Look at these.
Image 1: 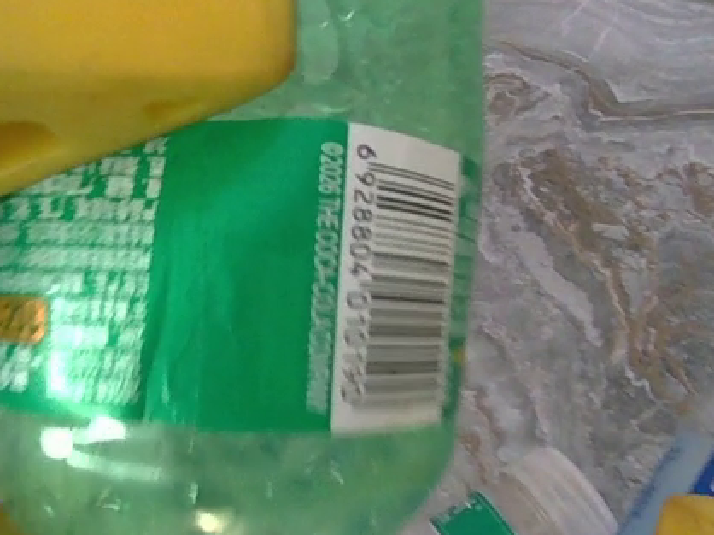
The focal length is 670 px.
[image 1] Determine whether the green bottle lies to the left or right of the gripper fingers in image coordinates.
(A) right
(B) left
B
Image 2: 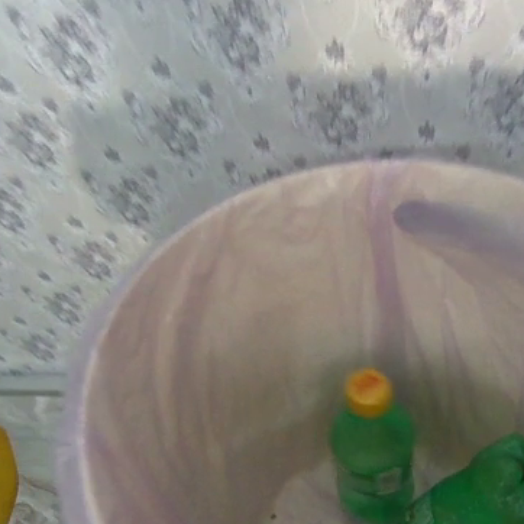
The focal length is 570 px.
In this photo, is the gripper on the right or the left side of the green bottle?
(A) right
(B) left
B
